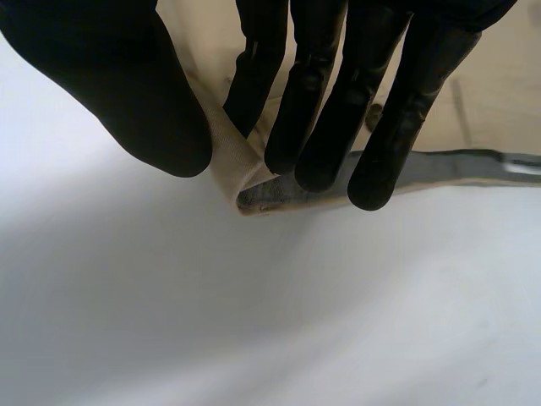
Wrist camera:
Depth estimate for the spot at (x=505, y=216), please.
0.256 m
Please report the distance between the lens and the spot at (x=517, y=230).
0.256 m
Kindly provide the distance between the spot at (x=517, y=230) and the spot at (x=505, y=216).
0.014 m
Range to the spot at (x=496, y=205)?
0.256 m
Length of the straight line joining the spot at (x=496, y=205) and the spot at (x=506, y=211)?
0.010 m
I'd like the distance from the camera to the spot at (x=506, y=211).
0.257 m
